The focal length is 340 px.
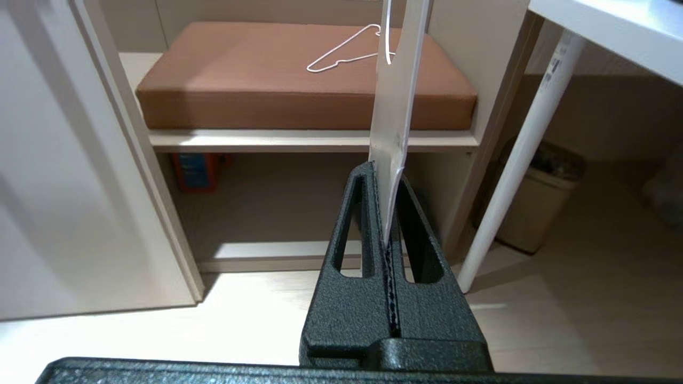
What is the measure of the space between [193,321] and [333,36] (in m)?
0.814

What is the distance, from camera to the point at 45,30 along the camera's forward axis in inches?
17.62

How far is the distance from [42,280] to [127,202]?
322mm

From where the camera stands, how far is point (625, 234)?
1130 millimetres

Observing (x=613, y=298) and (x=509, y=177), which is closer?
(x=509, y=177)

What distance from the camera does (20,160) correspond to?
1.832 feet

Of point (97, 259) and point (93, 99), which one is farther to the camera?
point (97, 259)

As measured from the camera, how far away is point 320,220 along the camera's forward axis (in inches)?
40.65

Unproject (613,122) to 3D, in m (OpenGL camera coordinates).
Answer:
(1.067, 0.276, -1.343)

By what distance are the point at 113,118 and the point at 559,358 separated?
105.4 cm

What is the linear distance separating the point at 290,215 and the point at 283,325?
1.052ft

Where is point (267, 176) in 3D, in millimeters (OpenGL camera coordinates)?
(-251, 56, -1159)

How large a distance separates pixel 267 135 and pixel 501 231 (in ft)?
2.520

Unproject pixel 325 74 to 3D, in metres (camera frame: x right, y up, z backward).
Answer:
(-0.035, 0.249, -0.729)

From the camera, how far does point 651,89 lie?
125.6cm

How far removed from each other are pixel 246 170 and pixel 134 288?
50.9 cm

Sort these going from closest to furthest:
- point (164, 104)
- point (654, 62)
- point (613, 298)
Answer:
point (654, 62) → point (164, 104) → point (613, 298)

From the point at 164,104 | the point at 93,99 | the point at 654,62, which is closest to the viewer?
the point at 654,62

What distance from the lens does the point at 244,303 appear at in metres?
0.883

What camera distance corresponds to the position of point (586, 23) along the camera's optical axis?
0.424m

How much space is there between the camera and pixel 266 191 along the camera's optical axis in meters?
1.109

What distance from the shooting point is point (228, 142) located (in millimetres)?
692
